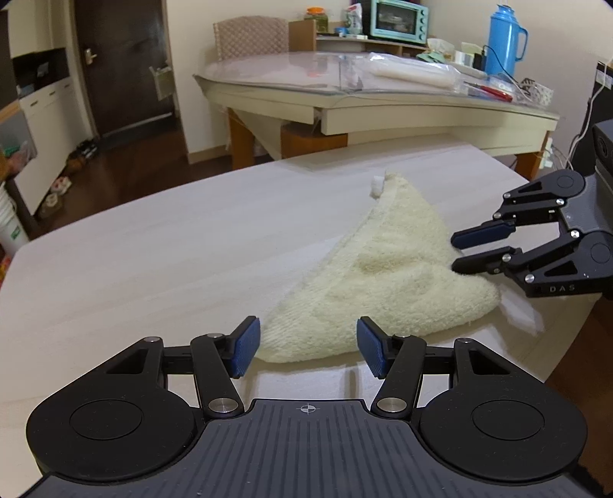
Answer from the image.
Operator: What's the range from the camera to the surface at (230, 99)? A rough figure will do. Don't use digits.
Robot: Forty-four centimetres.
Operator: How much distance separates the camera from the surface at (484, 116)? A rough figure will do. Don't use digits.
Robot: Forty-seven centimetres.
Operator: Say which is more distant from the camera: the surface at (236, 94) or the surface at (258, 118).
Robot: The surface at (258, 118).
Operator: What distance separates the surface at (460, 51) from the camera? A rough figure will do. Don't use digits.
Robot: Eighty-four centimetres.
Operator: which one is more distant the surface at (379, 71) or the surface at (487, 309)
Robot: The surface at (379, 71).
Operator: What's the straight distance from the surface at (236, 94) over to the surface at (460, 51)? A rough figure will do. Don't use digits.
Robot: One hundred four centimetres.
